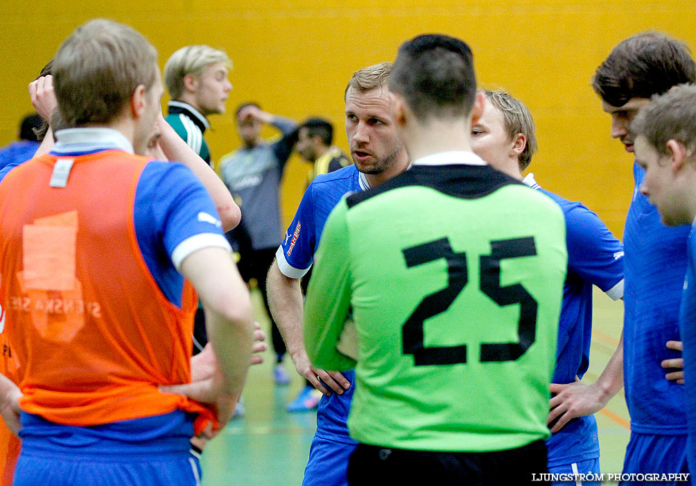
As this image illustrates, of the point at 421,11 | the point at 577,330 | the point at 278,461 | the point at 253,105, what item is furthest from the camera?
the point at 421,11

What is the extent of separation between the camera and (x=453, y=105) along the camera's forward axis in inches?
124

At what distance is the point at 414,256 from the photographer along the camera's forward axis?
295 centimetres

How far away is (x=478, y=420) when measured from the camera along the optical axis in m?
2.93

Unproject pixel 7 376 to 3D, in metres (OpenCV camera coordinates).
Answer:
(-0.86, 0.34, 3.68)

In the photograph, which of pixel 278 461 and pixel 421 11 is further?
pixel 421 11

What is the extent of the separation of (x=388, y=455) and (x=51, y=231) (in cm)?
83

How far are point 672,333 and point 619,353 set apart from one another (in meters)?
0.60

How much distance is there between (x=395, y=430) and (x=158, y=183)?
2.29 feet

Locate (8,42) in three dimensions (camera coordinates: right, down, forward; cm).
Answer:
(-483, -285, 2081)

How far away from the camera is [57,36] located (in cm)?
2086

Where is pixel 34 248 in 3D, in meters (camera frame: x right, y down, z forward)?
(-0.66, 0.01, 3.09)

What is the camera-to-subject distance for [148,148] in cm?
381

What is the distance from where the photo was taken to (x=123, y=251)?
298 cm

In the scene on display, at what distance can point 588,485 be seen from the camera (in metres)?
4.42

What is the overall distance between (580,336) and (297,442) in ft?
18.8

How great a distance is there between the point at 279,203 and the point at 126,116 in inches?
425

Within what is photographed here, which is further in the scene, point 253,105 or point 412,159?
point 253,105

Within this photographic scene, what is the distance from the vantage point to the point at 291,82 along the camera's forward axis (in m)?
21.1

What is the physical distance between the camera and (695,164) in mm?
3535

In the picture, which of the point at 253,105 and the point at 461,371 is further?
the point at 253,105

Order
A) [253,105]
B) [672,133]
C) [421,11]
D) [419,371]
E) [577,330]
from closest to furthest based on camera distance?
[419,371] < [672,133] < [577,330] < [253,105] < [421,11]

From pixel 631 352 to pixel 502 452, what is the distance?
1349 millimetres
